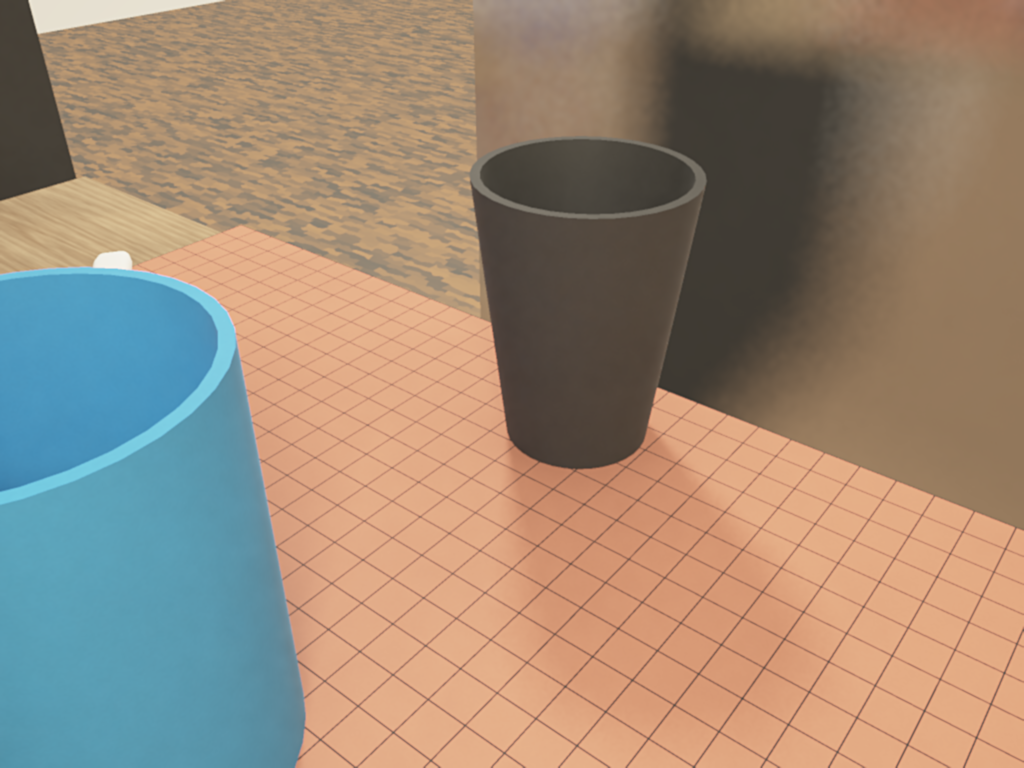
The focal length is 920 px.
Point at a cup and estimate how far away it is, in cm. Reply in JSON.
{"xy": [583, 286], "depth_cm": 25.2}
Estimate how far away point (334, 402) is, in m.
0.33
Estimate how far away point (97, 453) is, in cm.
21.2
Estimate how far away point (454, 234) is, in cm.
232.1
